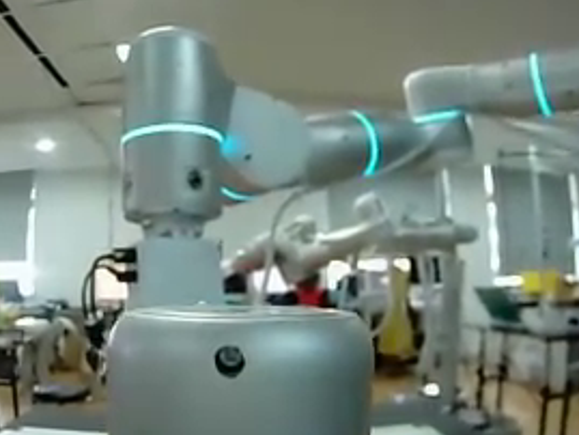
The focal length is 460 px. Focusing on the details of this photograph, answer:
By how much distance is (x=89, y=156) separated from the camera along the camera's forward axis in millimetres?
4665

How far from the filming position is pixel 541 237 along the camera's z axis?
450.3cm

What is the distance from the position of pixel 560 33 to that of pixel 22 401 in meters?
4.704

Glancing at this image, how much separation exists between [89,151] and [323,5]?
3.121 metres

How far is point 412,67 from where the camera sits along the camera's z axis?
346.4cm

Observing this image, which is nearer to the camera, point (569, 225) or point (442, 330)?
point (442, 330)

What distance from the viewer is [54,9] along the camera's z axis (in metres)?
2.317

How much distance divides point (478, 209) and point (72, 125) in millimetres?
4456

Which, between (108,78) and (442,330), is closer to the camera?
(442,330)

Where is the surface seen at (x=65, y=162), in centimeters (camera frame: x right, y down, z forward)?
(-250.4, -67.3, 470.1)

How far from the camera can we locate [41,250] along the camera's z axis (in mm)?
4457

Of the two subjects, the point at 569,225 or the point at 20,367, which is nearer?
the point at 20,367

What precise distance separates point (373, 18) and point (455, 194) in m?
2.864

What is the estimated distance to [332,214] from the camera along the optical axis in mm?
5172

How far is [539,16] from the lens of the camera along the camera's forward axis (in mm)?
2544

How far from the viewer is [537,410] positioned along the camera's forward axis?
2641mm

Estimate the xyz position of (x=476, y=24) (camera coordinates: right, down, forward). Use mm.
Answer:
(1303, -1350, 2773)

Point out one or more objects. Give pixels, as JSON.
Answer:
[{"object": "probe", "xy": [237, 401]}]
